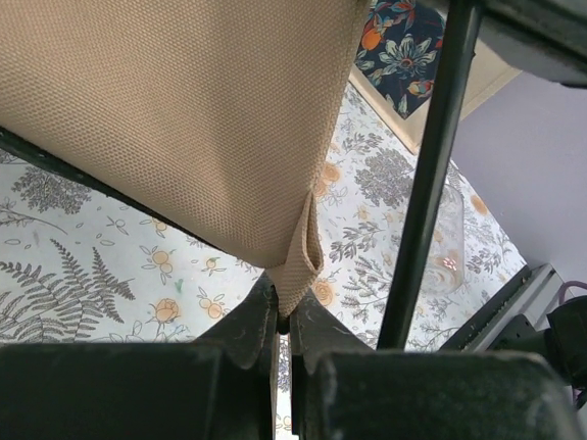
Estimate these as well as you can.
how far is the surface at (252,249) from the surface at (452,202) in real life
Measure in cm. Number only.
51.3
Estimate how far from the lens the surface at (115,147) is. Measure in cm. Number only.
10.1
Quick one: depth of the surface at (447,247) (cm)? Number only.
55.4
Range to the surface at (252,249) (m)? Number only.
0.117
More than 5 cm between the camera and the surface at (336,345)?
Yes.
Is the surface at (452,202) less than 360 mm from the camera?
No.
